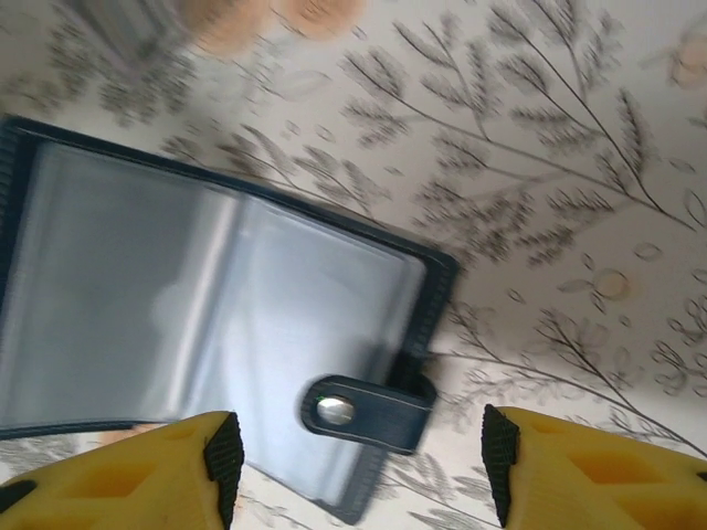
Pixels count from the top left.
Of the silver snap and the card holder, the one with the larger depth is the card holder.
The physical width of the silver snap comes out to 0.011 metres.
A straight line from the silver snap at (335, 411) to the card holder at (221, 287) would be 0.072 metres long.
